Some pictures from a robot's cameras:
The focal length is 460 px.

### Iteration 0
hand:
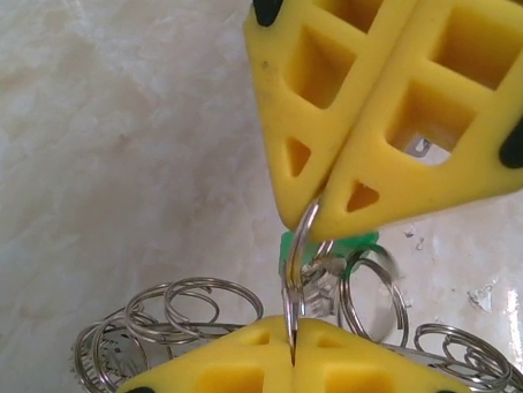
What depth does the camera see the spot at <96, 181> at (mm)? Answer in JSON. {"answer_mm": 327}

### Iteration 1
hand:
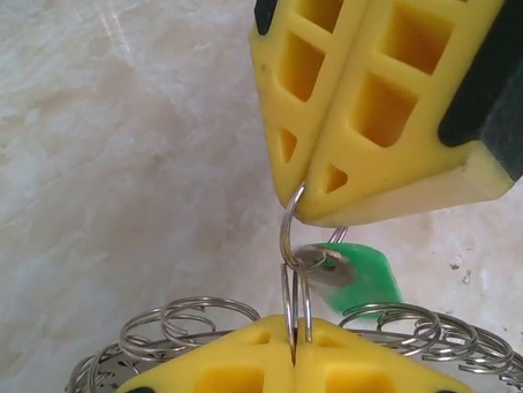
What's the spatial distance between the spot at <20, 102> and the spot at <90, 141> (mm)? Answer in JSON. {"answer_mm": 92}
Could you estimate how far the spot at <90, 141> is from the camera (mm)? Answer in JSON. {"answer_mm": 362}
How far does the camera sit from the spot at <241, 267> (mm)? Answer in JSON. {"answer_mm": 277}
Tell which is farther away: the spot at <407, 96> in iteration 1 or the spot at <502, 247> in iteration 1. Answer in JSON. {"answer": "spot at <502, 247> in iteration 1"}

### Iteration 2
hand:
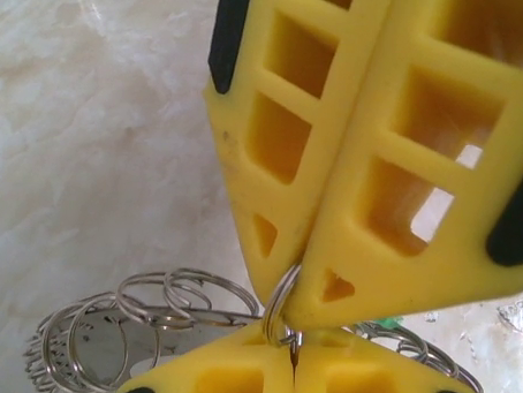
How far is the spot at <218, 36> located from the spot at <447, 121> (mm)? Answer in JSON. {"answer_mm": 35}
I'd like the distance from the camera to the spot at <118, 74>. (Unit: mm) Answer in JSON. {"answer_mm": 367}

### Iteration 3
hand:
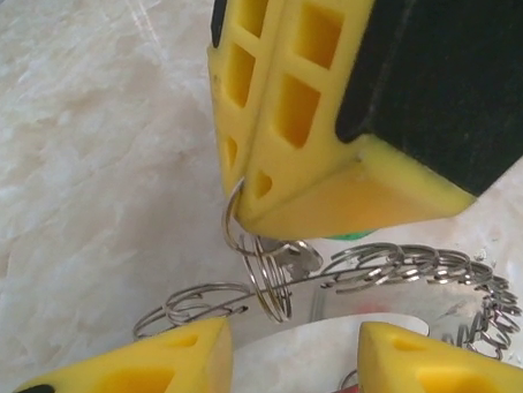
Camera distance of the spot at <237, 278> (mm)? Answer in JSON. {"answer_mm": 279}
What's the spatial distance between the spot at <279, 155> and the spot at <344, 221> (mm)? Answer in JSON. {"answer_mm": 18}
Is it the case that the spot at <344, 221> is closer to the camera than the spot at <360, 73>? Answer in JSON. {"answer": false}
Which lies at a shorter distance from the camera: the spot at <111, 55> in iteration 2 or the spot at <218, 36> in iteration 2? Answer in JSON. {"answer": "spot at <218, 36> in iteration 2"}

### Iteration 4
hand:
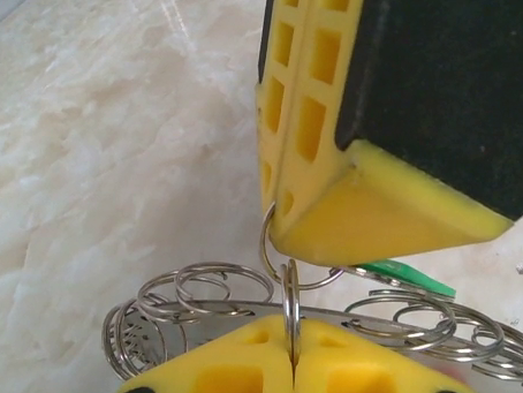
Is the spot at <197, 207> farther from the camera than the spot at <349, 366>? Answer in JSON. {"answer": true}
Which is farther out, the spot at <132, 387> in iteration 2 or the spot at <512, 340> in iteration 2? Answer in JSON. {"answer": "spot at <512, 340> in iteration 2"}
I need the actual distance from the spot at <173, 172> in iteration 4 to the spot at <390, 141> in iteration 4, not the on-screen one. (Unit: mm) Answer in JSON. {"answer_mm": 281}
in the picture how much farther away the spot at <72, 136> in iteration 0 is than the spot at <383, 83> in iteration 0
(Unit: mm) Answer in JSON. {"answer_mm": 288}
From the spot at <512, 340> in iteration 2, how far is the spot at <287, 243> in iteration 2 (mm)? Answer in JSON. {"answer_mm": 212}
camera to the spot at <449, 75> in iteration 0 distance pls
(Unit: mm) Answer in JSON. {"answer_mm": 59}
